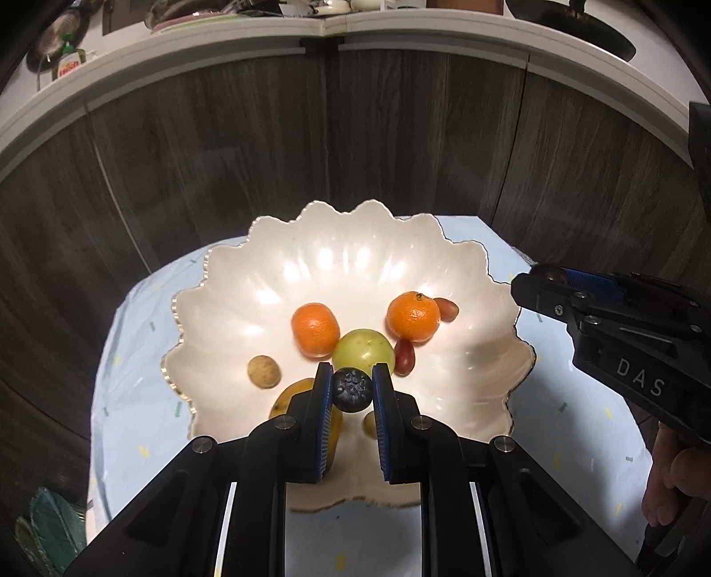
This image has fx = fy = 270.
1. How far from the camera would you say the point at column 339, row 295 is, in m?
approx. 0.280 meters
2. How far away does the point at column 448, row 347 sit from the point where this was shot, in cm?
approx. 23.2 centimeters
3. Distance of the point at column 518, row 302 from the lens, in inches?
approx. 5.3 inches
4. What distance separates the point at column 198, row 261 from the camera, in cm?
approx. 32.5 centimeters
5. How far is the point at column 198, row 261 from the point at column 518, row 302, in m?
approx. 0.361 meters
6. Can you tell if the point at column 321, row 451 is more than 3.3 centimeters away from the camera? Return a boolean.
true
